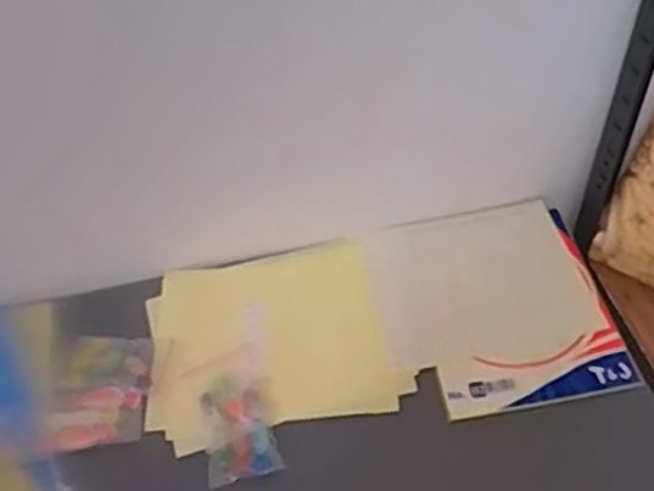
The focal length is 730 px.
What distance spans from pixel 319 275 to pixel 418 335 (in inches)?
4.26

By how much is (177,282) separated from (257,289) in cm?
7.4

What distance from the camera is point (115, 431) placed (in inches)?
23.05

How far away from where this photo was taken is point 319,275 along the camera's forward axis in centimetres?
67.3

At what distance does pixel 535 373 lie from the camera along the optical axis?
0.602 meters

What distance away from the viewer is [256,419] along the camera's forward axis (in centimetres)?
58.1

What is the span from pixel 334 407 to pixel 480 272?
188mm

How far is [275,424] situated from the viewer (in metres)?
0.582

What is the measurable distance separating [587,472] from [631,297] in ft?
0.618

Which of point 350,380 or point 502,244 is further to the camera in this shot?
point 502,244

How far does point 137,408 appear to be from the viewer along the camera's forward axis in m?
0.598

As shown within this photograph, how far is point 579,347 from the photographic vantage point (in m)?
0.613

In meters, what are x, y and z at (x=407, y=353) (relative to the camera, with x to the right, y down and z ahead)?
(0.068, 0.091, 0.617)

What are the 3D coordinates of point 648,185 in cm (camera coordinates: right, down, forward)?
(27.2, -5.0, 60.4)

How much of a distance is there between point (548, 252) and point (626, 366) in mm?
127

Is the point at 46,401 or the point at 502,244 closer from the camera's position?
the point at 46,401

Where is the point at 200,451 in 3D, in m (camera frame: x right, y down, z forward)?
(-0.097, 0.158, 0.574)

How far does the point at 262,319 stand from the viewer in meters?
0.647

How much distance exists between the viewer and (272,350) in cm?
62.7

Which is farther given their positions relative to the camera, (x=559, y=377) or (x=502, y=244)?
(x=502, y=244)

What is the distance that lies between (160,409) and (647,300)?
446 mm
